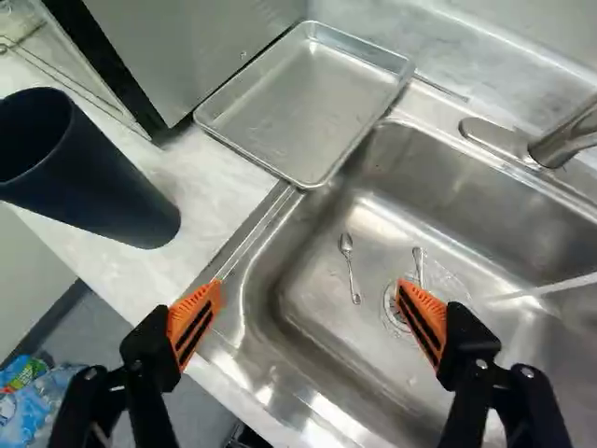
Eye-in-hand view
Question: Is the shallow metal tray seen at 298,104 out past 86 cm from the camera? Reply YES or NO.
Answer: NO

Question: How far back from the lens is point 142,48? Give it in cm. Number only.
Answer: 23.2

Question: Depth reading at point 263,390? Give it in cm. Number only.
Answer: 24.3

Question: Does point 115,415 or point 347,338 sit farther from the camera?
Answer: point 347,338

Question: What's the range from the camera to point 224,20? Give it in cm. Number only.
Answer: 29.1

